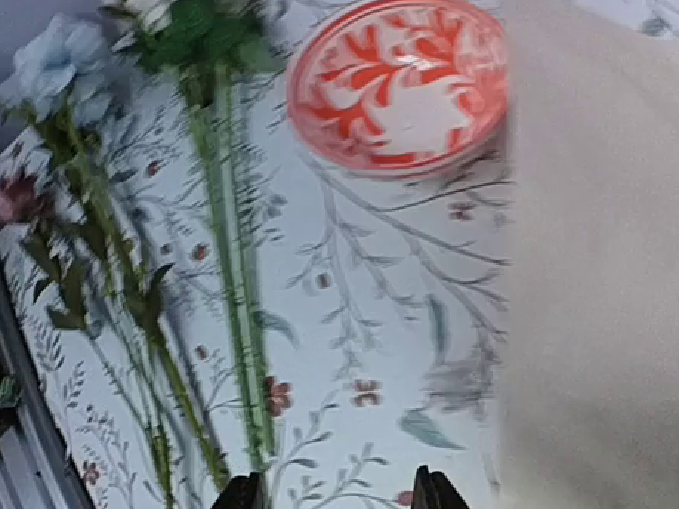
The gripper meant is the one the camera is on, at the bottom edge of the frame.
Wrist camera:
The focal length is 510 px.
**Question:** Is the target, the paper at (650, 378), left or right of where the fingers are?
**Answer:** For the paper, it's right.

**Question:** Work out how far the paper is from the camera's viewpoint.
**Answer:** The depth is 17.9 cm.

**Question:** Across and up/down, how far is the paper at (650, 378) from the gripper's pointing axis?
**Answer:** Shift 13.5 cm to the right and 4.2 cm down.

